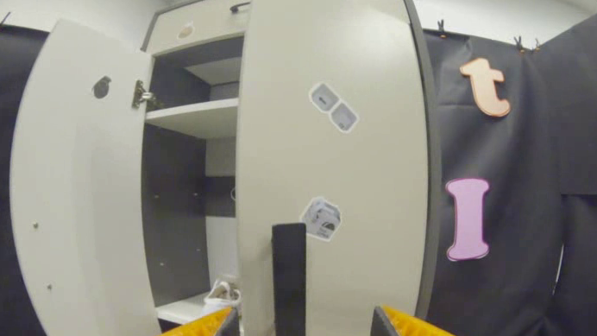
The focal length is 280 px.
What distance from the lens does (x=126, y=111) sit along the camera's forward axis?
435mm

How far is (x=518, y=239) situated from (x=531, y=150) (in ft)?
1.193

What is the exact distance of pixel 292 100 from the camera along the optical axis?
271 mm

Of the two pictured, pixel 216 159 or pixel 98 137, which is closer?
pixel 98 137

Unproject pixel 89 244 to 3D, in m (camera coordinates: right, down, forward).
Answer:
(-0.332, 0.121, 0.328)

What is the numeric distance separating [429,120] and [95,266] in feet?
1.840

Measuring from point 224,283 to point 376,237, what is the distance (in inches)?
11.26

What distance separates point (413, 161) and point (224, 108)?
309 mm

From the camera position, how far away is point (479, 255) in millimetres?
726

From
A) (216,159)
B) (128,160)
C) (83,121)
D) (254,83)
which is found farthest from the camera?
(216,159)

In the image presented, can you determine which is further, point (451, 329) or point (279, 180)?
point (451, 329)

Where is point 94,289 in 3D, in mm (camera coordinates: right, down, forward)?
(-332, 205, 311)

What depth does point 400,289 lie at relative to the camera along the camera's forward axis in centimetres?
30.5

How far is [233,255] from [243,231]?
43.6 centimetres

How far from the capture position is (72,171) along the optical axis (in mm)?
318

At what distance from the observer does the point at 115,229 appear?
388 mm

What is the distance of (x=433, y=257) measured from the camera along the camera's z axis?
329mm

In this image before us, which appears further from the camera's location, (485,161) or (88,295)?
(485,161)

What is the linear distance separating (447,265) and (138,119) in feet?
3.124

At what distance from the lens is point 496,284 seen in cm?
69.1

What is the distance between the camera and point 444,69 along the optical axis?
84.0 cm

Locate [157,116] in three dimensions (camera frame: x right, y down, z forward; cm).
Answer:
(-26.8, -12.1, 47.5)

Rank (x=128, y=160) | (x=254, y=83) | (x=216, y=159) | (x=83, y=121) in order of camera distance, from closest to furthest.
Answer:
1. (x=254, y=83)
2. (x=83, y=121)
3. (x=128, y=160)
4. (x=216, y=159)
